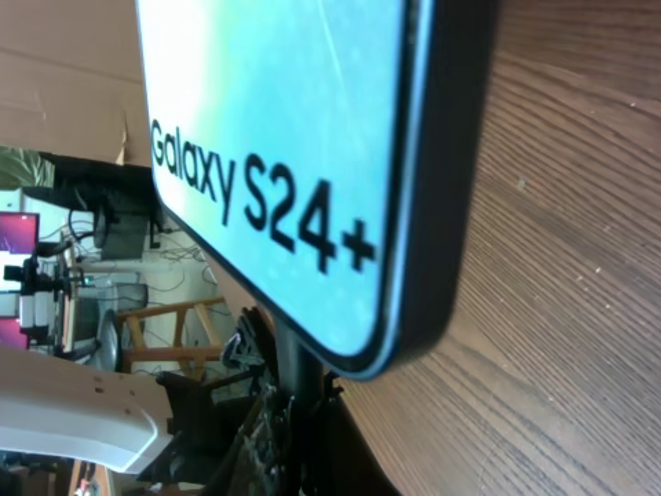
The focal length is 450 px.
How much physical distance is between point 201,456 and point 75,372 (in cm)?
12.6

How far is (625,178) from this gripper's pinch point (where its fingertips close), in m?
0.224

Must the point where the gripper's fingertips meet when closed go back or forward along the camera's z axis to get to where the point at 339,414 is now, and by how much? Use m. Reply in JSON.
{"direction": "back", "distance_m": 0.017}

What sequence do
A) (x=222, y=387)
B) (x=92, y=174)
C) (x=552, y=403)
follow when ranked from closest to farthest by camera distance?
(x=552, y=403)
(x=222, y=387)
(x=92, y=174)

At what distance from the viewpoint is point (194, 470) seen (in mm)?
372

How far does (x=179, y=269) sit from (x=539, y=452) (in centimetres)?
319.2

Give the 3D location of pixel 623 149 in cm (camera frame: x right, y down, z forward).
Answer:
(15.4, -5.2, 23.9)

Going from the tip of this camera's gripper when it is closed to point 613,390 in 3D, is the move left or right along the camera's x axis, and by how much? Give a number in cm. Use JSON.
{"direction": "right", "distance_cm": 15.2}

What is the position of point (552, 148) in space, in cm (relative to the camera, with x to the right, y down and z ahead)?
(13.1, -5.9, 26.8)

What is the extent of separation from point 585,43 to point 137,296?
3.508 m

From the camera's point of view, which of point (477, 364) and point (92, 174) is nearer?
point (477, 364)

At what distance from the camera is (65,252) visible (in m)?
2.139

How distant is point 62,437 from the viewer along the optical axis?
301 millimetres

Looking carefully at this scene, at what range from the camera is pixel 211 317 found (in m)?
2.195

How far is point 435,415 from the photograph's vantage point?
1.086 ft

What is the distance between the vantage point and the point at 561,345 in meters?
0.261

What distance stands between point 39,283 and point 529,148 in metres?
2.351

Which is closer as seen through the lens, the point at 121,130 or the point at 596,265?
the point at 596,265

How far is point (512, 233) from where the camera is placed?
0.287m

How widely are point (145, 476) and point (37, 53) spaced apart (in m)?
0.606

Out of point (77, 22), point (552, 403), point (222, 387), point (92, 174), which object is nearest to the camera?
point (552, 403)

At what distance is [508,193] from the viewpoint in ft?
0.955

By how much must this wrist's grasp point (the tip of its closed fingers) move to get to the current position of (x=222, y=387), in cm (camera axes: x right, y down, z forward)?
(-10.6, 10.7, 35.4)

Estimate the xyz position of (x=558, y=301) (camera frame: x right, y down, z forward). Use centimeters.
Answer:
(13.2, 3.1, 26.3)

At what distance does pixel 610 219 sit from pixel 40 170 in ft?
9.537

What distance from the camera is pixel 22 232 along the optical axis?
2110 mm

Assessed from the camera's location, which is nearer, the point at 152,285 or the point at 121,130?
the point at 121,130
